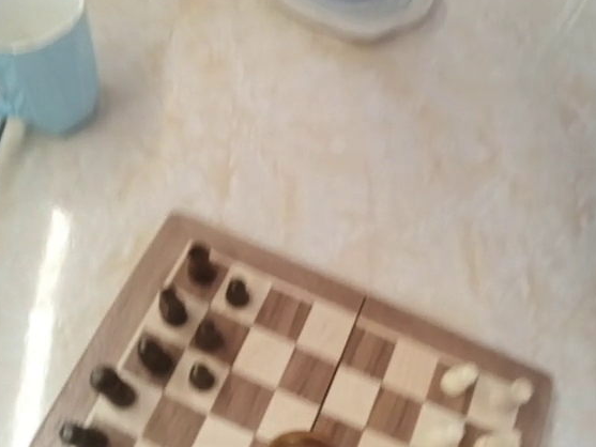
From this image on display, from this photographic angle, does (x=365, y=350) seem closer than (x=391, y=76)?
Yes

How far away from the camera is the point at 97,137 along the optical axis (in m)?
0.417

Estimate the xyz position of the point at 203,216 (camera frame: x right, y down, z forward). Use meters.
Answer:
(-0.069, -0.005, 0.397)

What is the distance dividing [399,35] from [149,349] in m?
0.393

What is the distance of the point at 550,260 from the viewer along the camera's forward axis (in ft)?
1.376

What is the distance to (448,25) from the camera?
0.544m

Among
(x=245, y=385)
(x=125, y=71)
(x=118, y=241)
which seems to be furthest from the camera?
(x=125, y=71)

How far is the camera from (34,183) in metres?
0.390

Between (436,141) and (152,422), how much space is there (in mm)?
319

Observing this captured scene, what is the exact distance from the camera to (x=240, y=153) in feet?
1.405

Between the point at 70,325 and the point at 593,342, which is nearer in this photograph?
the point at 70,325

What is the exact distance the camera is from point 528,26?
56.5 cm

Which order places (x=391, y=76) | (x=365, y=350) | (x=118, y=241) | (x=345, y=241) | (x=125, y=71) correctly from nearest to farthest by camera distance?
(x=365, y=350) → (x=118, y=241) → (x=345, y=241) → (x=125, y=71) → (x=391, y=76)

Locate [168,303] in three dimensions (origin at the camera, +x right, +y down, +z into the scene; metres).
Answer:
(-0.072, 0.045, 0.299)

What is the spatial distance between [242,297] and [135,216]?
11.3cm

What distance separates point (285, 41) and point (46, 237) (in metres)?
0.278

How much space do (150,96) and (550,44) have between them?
1.403ft

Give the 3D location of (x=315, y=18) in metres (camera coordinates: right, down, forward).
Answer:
(0.017, -0.196, 0.504)

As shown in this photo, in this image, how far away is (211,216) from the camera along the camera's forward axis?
0.398 meters

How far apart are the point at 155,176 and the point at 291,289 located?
14.1 centimetres

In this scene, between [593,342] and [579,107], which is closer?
[593,342]

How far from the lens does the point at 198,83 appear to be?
45.7 cm

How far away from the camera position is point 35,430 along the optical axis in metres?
0.309
